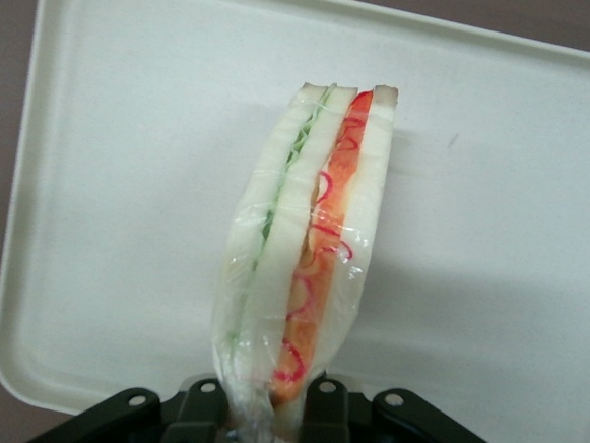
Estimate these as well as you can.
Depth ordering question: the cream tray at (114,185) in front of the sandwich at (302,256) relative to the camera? nope
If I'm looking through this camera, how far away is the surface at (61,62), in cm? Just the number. 23.2
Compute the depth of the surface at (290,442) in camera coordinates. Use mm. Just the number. 111
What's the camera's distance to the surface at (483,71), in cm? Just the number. 21.2
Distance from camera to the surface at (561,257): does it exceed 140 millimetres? yep
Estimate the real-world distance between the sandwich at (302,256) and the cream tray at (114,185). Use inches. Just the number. 6.3
